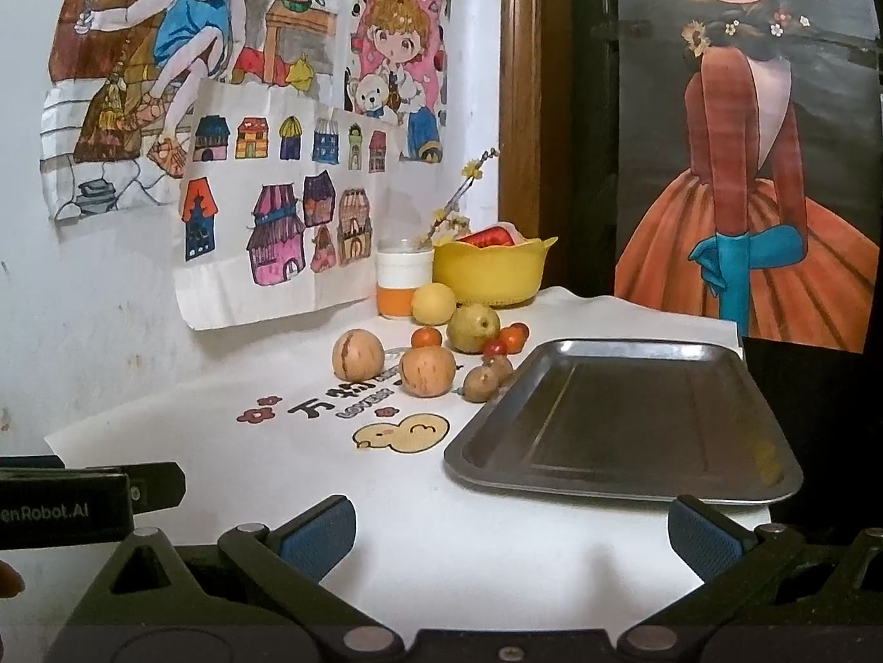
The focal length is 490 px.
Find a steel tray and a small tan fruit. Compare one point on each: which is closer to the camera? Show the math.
Steel tray: pixel (640, 420), depth ≈ 34.7 cm
Small tan fruit: pixel (357, 359), depth ≈ 41.2 cm
Compare the depths: 34.7 < 41.2
Closer: steel tray
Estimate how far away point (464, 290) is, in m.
0.694
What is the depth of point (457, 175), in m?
0.823
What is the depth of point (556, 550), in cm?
21.4
